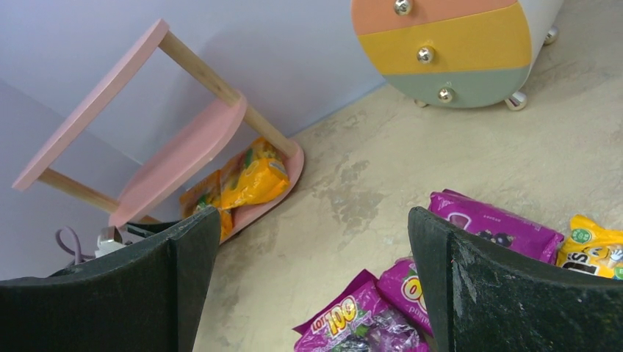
Looking at the picture, is the purple bag located at x=494, y=224 to the right or to the left of the fingertips?
right

Which horizontal direction in the frame leads the yellow pack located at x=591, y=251 to the purple bag located at x=494, y=224?
left

So if the arm pushes the gripper 0.04 m forward, do the fingertips end up past the yellow pack or not? Write 1 for yes and 0 for no.
0

